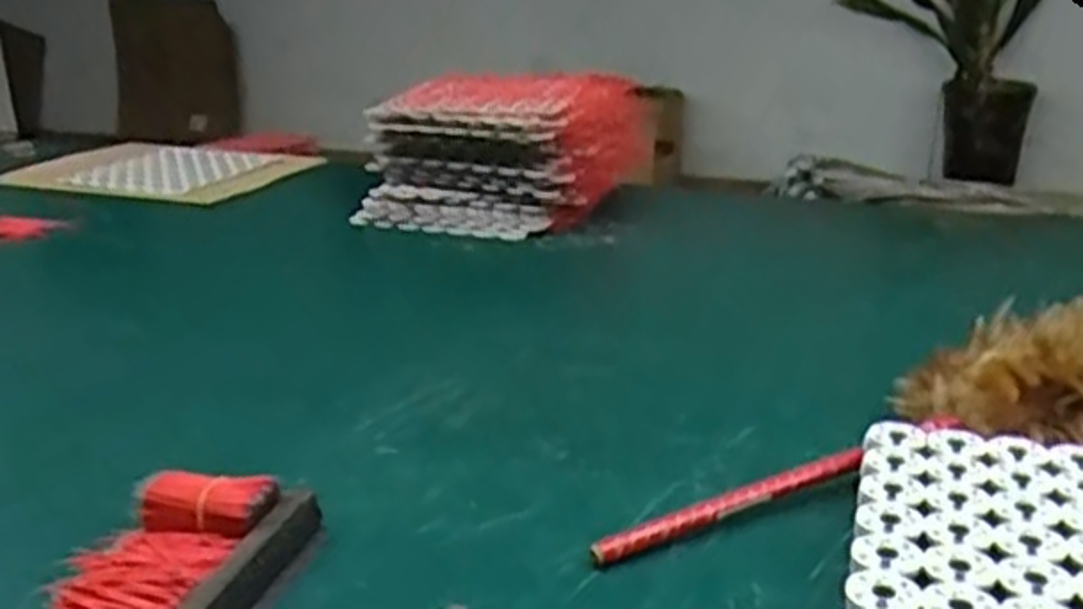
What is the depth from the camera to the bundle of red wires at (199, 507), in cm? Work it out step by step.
Edges: (137, 492), (277, 500)
Real size across the line of sight: about 7.5 cm
Size in pixels = sqrt((277 - 137)^2 + (500 - 492)^2) = 140 px
Focal length: about 1030 px
Distance from the camera = focal length * real size / size in pixels = 1030 * 7.5 / 140 = 55.2 cm
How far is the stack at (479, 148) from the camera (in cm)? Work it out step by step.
Edges: (372, 154), (648, 154)
Real size across the line of sight: about 31.5 cm
Size in pixels = 648 - 372 = 276 px
Distance from the camera = focal length * real size / size in pixels = 1030 * 31.5 / 276 = 117.6 cm
